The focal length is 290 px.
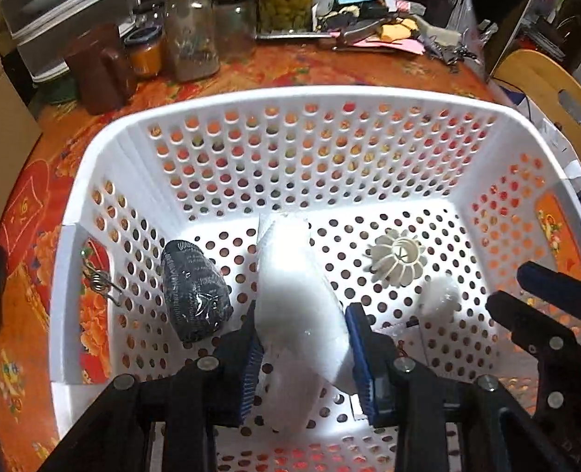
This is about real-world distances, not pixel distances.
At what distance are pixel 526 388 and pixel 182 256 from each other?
26.1 cm

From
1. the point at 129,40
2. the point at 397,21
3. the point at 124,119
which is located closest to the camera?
the point at 124,119

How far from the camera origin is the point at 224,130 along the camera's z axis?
15.9 centimetres

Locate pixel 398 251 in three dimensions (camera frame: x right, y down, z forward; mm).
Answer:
(81, 12, 203)

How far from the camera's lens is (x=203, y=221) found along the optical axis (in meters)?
0.230

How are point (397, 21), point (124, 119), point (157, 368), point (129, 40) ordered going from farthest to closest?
point (397, 21) → point (129, 40) → point (157, 368) → point (124, 119)

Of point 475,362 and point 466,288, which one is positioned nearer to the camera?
point 475,362

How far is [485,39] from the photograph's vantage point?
52.7 centimetres

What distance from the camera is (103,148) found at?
128 mm

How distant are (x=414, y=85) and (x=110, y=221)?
422 mm

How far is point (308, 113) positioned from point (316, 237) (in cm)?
10.5

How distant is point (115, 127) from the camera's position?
13.4 centimetres

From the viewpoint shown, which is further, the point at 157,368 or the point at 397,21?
the point at 397,21

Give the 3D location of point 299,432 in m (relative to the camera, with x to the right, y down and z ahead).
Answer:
(0.005, 0.139, 0.168)

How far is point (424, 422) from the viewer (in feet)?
0.172

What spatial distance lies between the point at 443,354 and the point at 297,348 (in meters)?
0.156

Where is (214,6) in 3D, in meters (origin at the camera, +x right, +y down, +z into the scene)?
(-0.104, -0.300, 0.274)

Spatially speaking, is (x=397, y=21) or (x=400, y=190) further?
(x=397, y=21)

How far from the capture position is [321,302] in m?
0.113

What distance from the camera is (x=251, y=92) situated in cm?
14.4

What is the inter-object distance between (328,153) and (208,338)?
159 millimetres

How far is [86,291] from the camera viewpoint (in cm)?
21.5

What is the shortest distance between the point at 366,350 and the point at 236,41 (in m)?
0.414
